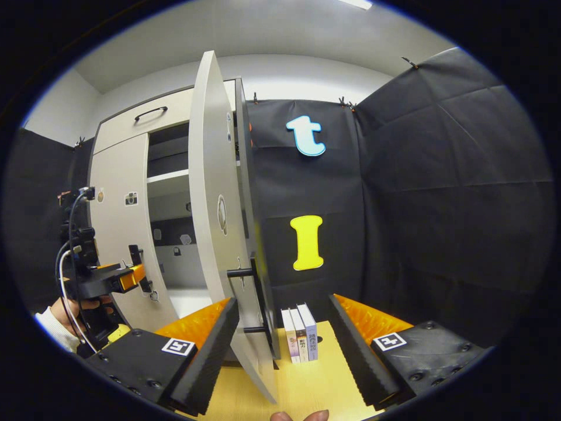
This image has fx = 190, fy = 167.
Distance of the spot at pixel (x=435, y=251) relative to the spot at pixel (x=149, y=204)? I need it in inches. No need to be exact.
46
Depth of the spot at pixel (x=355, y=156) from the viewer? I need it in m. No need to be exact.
0.97
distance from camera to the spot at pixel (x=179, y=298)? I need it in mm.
534
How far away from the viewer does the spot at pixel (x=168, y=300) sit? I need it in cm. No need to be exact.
33
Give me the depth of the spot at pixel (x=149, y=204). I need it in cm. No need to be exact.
65
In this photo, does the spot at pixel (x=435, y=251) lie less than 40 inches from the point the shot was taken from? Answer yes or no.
yes
